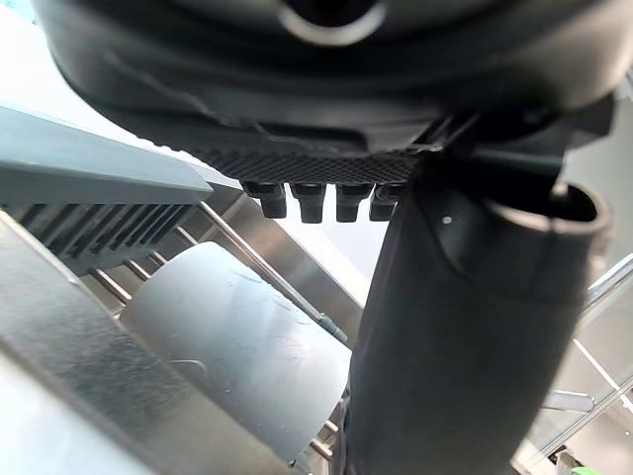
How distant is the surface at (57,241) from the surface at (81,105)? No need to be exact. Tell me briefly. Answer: Close to 15 cm.
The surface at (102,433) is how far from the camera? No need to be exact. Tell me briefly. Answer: I'd say 5 cm.
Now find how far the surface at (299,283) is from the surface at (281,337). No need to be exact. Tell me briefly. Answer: Close to 25 cm.
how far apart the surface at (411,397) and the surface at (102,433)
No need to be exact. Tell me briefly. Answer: Approximately 6 cm.
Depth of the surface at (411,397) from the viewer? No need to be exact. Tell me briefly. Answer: About 6 cm.
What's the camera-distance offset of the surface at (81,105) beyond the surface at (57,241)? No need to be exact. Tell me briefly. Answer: That's about 9 cm.
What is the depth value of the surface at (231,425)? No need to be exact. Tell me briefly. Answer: The depth is 6 cm.
